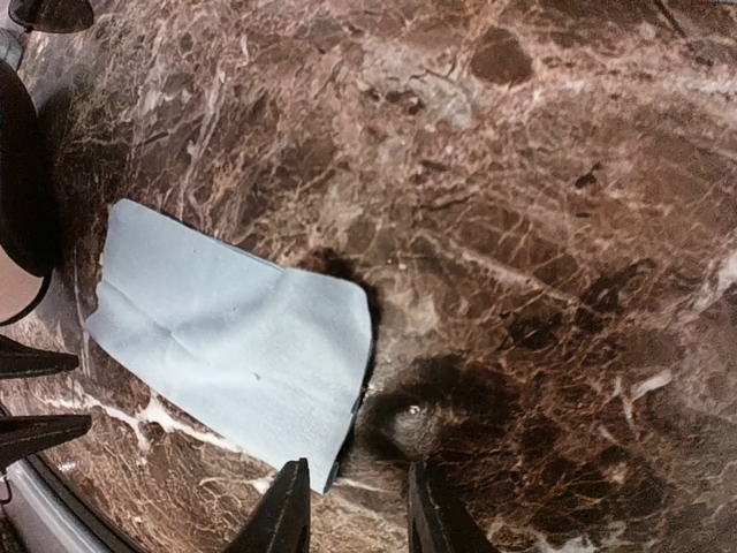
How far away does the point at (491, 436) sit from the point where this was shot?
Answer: 4 in
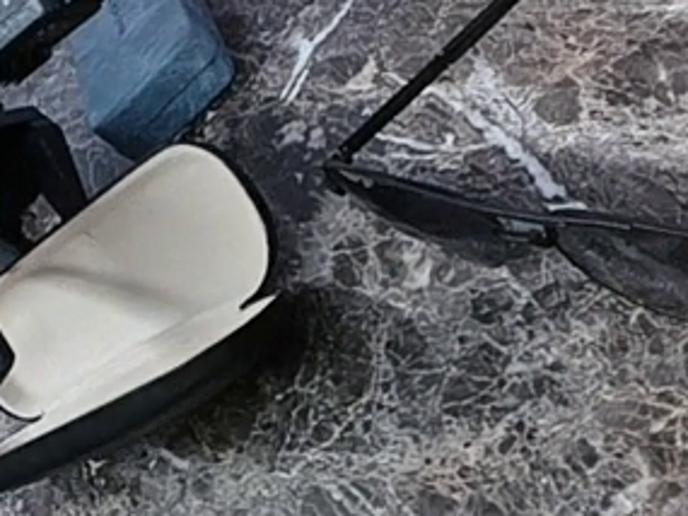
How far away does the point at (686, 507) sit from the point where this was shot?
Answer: 7 in
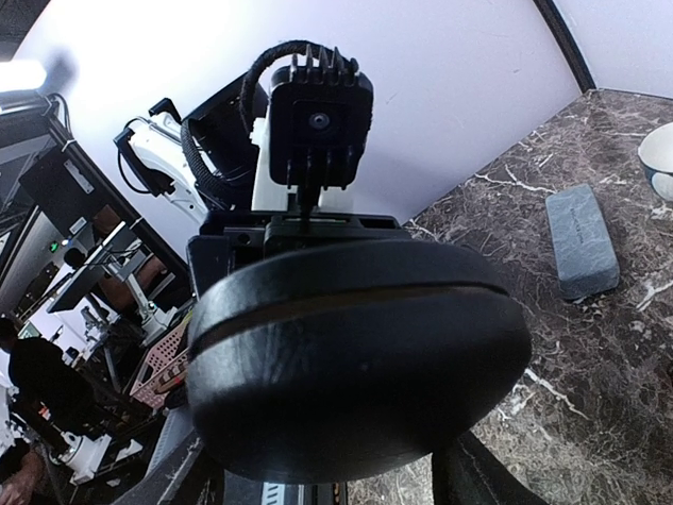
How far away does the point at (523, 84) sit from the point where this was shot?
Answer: 26 in
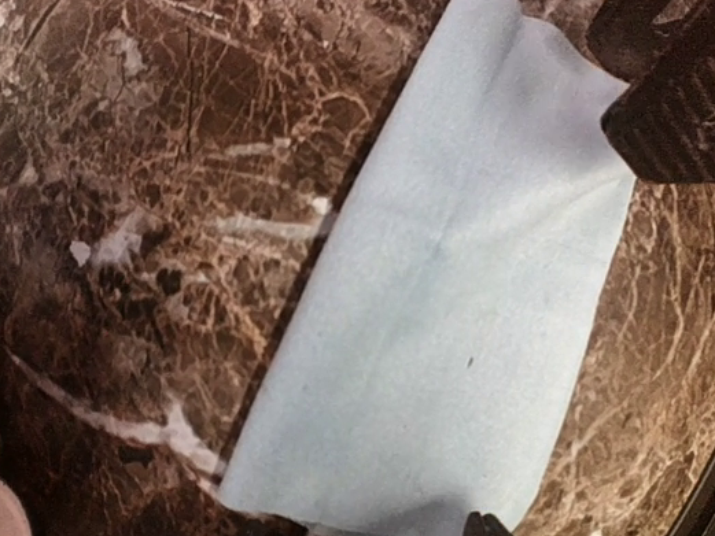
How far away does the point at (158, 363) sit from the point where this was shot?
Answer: 4 in
